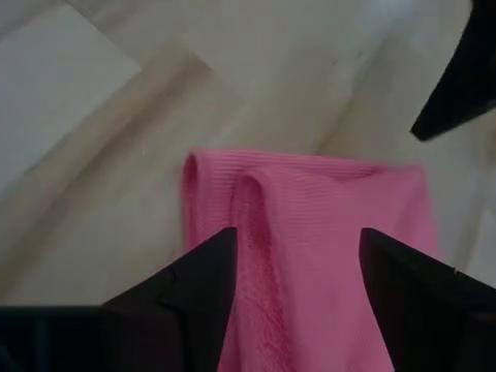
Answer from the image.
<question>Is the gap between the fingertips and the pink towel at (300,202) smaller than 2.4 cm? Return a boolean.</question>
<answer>False</answer>
